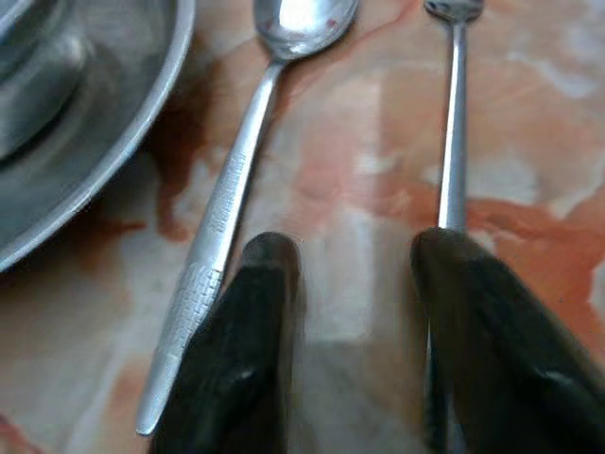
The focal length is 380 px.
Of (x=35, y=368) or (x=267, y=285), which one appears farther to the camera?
(x=35, y=368)

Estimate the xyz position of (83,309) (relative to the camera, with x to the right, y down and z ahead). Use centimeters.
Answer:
(-6.3, 2.4, 10.9)

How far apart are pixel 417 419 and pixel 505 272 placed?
46 millimetres

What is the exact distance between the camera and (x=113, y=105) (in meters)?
0.127

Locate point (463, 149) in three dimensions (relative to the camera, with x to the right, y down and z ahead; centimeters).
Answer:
(5.1, -2.4, 11.7)

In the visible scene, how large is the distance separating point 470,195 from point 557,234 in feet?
0.087

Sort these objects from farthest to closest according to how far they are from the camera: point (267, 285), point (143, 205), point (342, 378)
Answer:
point (143, 205) → point (342, 378) → point (267, 285)

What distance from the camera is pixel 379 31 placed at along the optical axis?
141 mm

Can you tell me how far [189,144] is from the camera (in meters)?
0.127

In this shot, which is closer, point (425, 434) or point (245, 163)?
point (425, 434)

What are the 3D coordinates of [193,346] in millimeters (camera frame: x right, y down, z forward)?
(-18, 20, 63)

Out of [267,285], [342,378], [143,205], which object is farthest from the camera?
[143,205]

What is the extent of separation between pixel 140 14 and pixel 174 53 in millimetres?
49

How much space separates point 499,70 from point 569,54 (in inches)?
1.06

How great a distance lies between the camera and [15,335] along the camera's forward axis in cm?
10.8

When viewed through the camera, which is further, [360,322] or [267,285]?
[360,322]

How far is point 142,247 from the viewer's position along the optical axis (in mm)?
114

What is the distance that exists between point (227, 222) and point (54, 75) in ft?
0.263

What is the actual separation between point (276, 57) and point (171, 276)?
0.082 meters

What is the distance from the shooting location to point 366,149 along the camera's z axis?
123 mm

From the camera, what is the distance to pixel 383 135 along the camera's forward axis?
124 millimetres

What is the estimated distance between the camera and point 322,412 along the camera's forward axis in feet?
0.309

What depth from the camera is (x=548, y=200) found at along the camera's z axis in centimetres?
11.3
